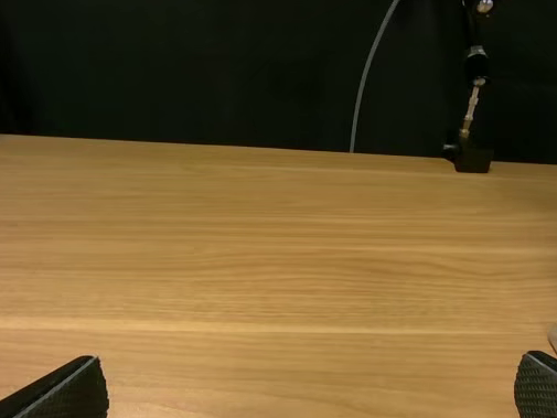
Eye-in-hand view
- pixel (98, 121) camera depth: 28.4 in.
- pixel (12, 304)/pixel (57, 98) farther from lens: Pixel (57, 98).
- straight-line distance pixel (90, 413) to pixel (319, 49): 25.8 in.
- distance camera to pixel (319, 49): 26.0 in.
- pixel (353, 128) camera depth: 28.1 in.
